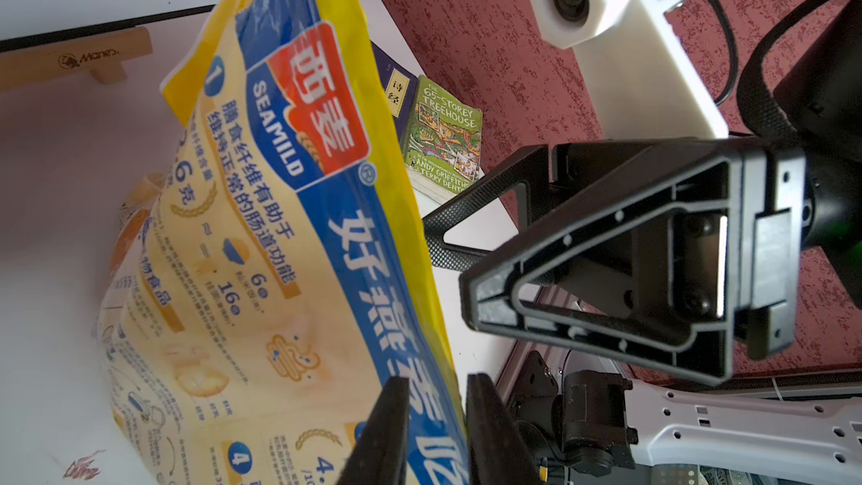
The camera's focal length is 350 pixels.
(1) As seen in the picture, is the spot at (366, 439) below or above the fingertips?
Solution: below
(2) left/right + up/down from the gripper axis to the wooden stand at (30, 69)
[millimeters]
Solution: 261 left, then 52 up
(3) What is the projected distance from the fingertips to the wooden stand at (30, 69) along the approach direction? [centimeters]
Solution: 17.2
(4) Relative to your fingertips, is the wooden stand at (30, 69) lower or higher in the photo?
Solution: higher
